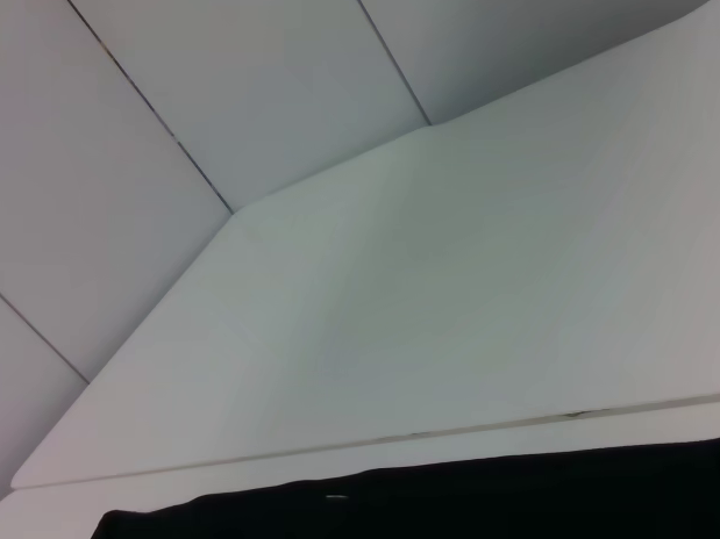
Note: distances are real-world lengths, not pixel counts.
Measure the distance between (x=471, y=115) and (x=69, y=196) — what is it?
57.3cm

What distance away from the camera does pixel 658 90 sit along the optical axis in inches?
27.03

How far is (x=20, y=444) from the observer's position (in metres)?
0.897

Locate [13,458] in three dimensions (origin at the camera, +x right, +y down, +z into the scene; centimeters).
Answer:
(-43.1, 23.6, 88.8)

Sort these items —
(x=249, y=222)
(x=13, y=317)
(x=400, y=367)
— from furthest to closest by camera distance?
(x=249, y=222) > (x=13, y=317) > (x=400, y=367)

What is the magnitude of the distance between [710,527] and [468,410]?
0.179 metres

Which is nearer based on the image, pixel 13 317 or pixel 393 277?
pixel 393 277

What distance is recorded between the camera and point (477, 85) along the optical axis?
95.2cm

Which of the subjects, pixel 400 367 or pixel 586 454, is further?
pixel 400 367

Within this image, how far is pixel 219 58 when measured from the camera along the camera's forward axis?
3.419ft

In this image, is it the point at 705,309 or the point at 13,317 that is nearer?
the point at 705,309

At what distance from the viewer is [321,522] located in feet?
1.512

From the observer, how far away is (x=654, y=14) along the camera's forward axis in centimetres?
83.0

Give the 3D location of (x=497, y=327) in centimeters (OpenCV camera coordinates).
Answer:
(10.2, 4.3, 52.4)

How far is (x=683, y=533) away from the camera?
0.313 metres

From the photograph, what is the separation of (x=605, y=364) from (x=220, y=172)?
34.06 inches

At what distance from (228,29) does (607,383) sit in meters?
0.793

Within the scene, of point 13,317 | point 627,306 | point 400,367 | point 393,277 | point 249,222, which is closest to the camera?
point 627,306

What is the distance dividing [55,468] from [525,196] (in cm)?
58.5

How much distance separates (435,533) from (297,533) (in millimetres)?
111

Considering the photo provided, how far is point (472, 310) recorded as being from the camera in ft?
1.838

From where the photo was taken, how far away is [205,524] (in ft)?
1.749

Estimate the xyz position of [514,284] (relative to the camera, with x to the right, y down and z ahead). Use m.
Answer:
(0.122, 0.012, 0.557)
